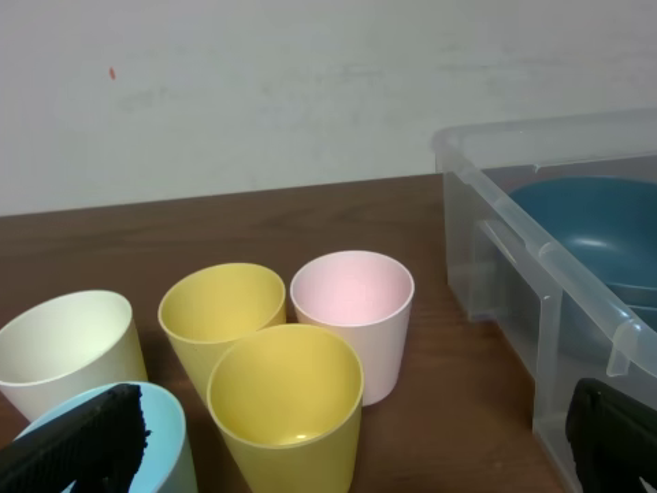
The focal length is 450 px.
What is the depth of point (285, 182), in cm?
60.2
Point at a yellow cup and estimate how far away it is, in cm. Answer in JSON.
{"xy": [223, 303], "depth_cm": 31.3}
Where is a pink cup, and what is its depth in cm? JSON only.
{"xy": [353, 285], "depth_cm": 31.4}
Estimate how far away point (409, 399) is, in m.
0.304
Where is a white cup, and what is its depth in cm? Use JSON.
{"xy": [62, 351], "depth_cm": 28.2}
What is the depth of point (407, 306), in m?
0.257
